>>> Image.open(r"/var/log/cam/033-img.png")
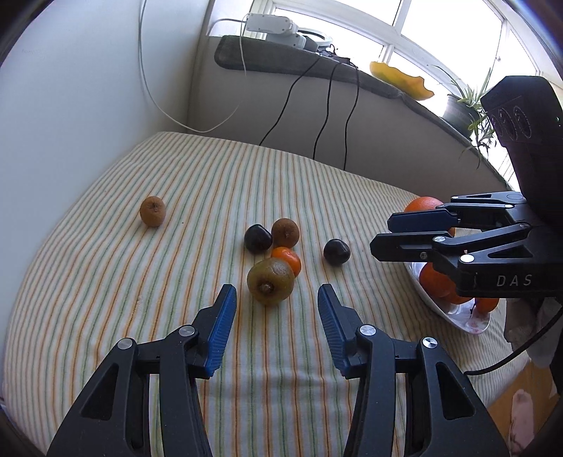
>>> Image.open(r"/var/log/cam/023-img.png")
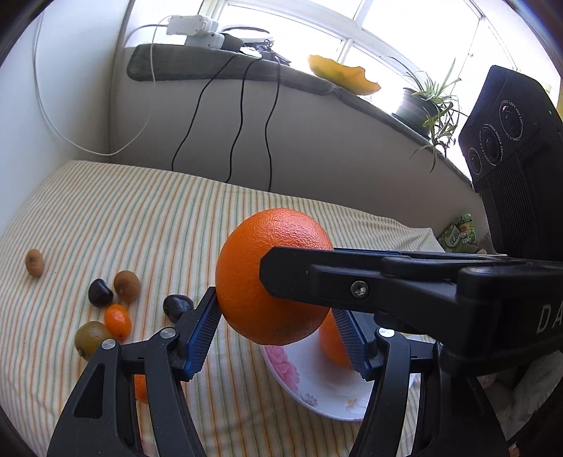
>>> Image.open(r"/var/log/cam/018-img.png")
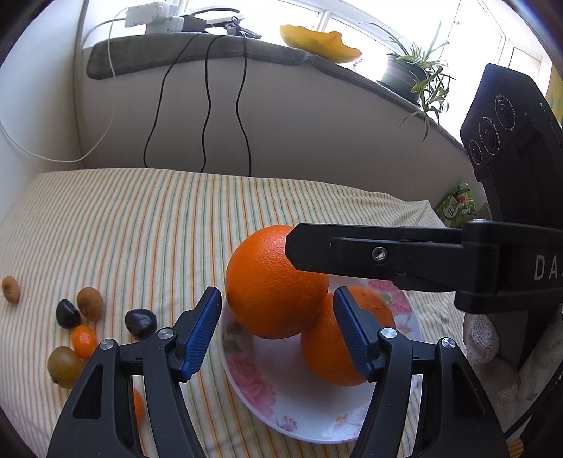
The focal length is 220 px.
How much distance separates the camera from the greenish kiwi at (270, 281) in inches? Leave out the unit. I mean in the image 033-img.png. 5.2
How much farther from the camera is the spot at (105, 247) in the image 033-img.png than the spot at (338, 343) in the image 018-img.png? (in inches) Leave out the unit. 1.0
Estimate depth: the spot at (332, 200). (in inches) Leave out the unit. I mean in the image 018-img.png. 12.3
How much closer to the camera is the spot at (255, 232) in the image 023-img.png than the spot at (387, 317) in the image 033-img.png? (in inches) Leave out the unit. 2.4
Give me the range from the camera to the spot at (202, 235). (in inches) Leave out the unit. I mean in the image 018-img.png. 8.1
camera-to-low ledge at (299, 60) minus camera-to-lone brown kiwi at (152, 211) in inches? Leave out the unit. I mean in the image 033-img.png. 6.9
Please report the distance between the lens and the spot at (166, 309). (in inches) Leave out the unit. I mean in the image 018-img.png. 5.9
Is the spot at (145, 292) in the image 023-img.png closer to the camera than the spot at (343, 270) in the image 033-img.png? Yep.
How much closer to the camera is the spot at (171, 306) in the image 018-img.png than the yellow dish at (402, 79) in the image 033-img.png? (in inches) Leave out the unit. 7.8
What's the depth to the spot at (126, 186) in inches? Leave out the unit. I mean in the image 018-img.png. 8.5
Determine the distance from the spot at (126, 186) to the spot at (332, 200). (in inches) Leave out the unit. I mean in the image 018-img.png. 11.3
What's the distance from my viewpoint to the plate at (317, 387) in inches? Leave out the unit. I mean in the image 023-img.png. 5.2
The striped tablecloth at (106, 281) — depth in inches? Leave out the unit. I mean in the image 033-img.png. 4.7
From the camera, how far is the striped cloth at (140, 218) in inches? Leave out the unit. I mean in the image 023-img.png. 8.3
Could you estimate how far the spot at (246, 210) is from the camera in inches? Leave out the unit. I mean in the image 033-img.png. 8.6
